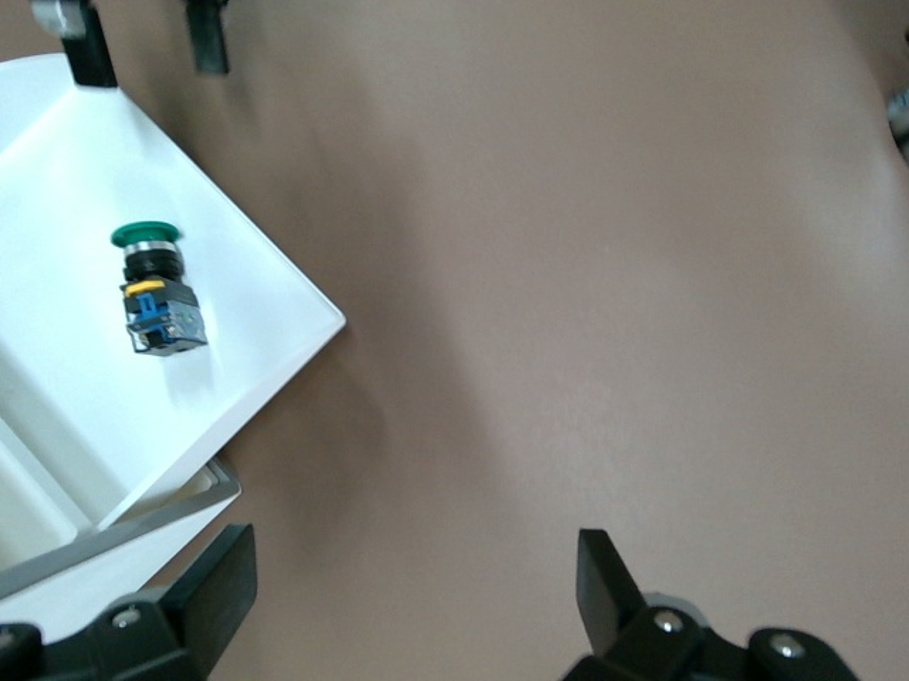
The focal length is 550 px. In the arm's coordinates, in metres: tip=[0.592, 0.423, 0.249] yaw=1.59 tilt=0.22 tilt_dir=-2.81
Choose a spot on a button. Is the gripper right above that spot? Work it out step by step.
Button: pixel (155, 287)
Where the gripper would land: (464, 452)
Gap right in the picture ~ -0.174 m
Gap up in the picture ~ 0.108 m
Picture right, in the arm's axes = (cos(yaw), sin(yaw)) = (cos(1.59), sin(1.59)) = (-0.019, 1.000)
Picture up, in the arm's axes = (-sin(yaw), cos(yaw)) = (-1.000, -0.019)
Move = gap right * picture right + gap up * picture up = -0.174 * (-0.019, 1.000) + 0.108 * (-1.000, -0.019) = (-0.105, -0.176) m
Target = tip + move = (0.592, 0.423) + (-0.105, -0.176) = (0.487, 0.247) m
Length of the move = sqrt((-0.105)**2 + (-0.176)**2) = 0.205 m
Lined up (within 0.02 m)? 0.205 >= 0.02, so no
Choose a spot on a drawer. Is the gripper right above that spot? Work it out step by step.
Drawer: pixel (270, 353)
Where the gripper would land: (464, 452)
Gap right in the picture ~ -0.118 m
Gap up in the picture ~ 0.071 m
Picture right, in the arm's axes = (cos(yaw), sin(yaw)) = (cos(1.59), sin(1.59)) = (-0.019, 1.000)
Picture up, in the arm's axes = (-sin(yaw), cos(yaw)) = (-1.000, -0.019)
Move = gap right * picture right + gap up * picture up = -0.118 * (-0.019, 1.000) + 0.071 * (-1.000, -0.019) = (-0.069, -0.119) m
Target = tip + move = (0.592, 0.423) + (-0.069, -0.119) = (0.523, 0.304) m
Length of the move = sqrt((-0.069)**2 + (-0.119)**2) = 0.138 m
Lined up (within 0.02 m)? 0.138 >= 0.02, so no
